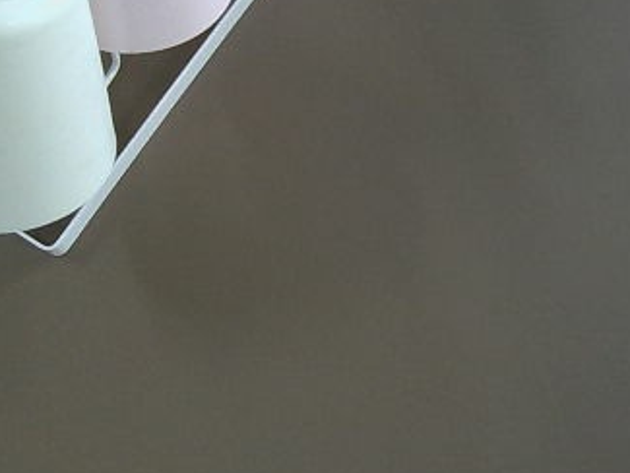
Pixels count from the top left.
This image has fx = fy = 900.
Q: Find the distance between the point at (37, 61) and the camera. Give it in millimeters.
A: Approximately 256 millimeters.
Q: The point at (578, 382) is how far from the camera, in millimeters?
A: Roughly 378 millimeters from the viewpoint.
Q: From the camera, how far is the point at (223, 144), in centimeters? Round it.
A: Depth: 40 centimeters.
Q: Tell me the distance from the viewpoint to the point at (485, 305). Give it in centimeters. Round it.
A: About 38 centimeters from the camera.
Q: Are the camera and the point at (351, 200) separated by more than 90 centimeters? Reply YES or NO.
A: NO
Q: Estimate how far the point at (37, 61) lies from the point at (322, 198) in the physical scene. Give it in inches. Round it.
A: About 6 inches apart.
